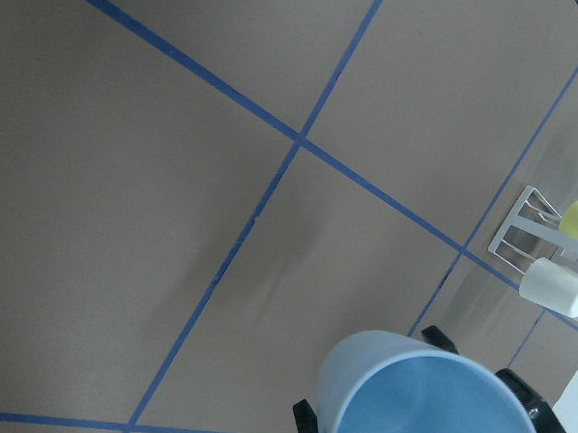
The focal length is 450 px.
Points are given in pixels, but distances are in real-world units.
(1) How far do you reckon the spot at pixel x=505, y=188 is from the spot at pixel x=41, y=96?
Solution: 67.6cm
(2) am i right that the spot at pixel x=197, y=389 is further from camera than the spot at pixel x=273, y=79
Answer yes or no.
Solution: Yes
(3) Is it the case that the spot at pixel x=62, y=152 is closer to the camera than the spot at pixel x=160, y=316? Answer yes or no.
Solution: Yes
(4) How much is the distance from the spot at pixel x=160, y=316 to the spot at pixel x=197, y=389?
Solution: 12.6cm
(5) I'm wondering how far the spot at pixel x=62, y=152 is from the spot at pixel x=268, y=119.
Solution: 20.0cm
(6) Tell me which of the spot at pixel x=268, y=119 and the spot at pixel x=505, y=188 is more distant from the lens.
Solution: The spot at pixel x=505, y=188
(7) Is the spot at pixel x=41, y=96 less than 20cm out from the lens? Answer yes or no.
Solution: No
